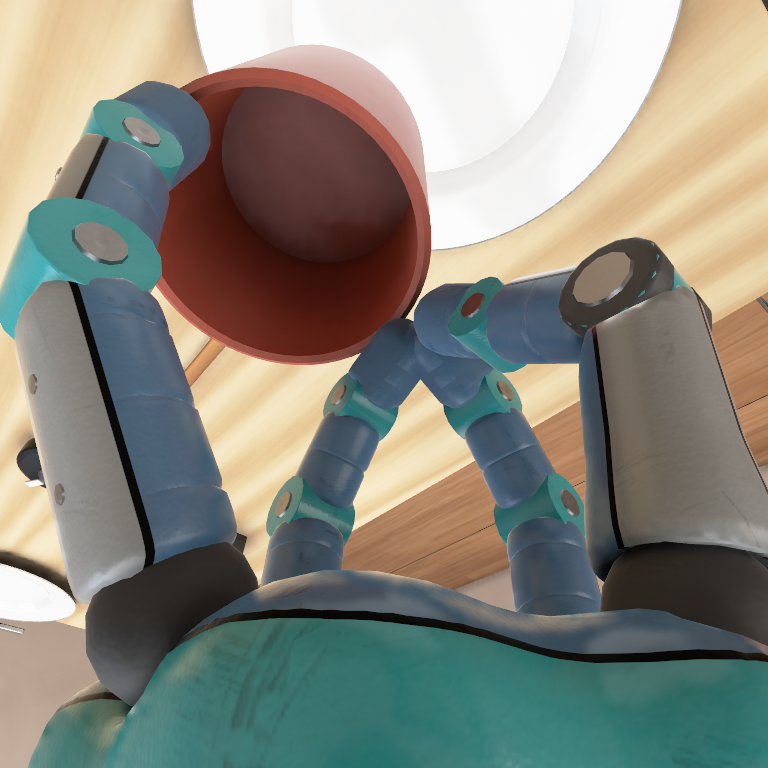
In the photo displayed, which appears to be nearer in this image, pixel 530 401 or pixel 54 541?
pixel 530 401

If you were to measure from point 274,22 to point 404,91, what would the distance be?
2.97 inches

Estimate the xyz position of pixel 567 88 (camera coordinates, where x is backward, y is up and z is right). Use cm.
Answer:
(-27.5, 16.1, 10.0)

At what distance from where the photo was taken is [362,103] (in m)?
0.096

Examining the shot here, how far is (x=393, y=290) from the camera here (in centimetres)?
13.2

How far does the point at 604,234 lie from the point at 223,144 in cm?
28.1

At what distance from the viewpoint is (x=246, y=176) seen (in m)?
0.154

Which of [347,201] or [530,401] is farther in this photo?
[530,401]

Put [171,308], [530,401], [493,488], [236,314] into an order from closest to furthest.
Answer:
[493,488]
[236,314]
[171,308]
[530,401]

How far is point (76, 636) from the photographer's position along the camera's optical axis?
2.327m

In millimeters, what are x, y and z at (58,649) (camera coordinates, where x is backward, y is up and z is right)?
(-2258, -1191, -1460)

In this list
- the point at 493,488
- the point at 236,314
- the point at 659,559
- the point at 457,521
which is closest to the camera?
the point at 659,559

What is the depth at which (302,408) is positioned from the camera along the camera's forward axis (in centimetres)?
48.2

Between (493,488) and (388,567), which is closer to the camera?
(493,488)

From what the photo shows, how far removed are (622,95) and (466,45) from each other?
0.088m

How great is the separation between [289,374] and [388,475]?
174 millimetres

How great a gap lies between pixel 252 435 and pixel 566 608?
0.456m

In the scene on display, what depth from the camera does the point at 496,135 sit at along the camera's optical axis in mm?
298

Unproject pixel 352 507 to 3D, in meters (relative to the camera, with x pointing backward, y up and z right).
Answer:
(-0.117, -0.029, -0.007)

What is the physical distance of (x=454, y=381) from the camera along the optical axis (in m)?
0.115

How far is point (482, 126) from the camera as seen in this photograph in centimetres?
29.5

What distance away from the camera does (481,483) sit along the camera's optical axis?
1842 mm

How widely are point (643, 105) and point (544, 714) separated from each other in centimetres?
34.4
